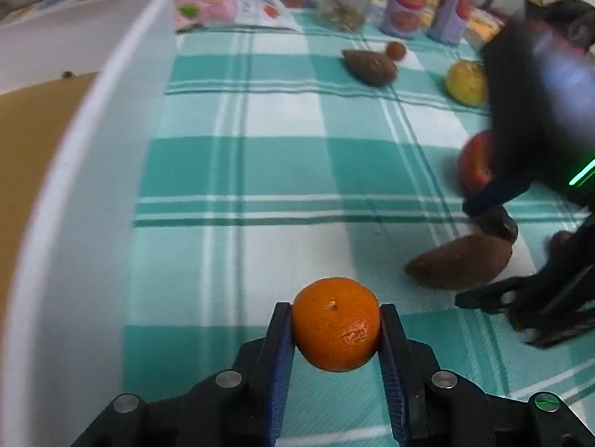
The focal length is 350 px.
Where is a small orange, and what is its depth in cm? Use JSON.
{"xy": [336, 315], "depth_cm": 10.8}
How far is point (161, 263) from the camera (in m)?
0.215
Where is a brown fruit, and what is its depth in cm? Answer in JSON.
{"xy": [469, 262], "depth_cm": 22.4}
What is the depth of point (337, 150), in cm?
31.0
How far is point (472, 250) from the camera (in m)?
0.227
